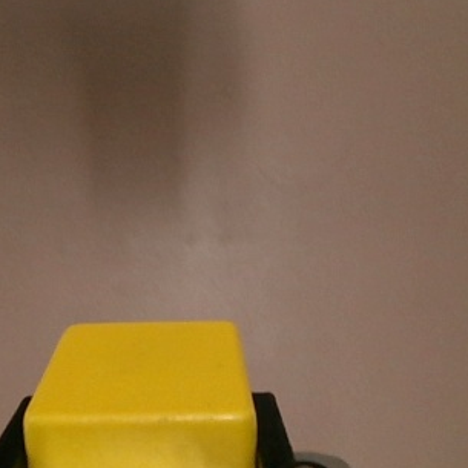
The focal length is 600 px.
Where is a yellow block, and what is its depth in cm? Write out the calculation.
Pixel: (141, 415)
Endpoints: (26, 447), (255, 447)
Span in the image = 255 - 26 = 229 px
Real span ~ 4.9 cm
Depth = focal length * real span / span in the image = 600 * 4.9 / 229 = 12.8 cm
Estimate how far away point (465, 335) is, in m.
0.385
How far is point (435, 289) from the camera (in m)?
0.380
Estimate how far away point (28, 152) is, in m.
0.356
